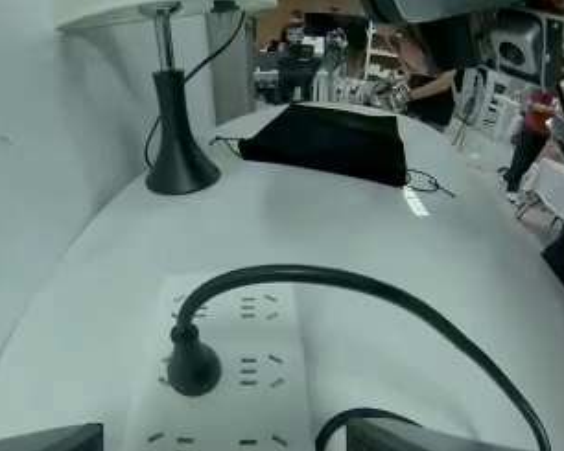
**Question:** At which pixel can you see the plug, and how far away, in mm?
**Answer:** 188,367, 110 mm

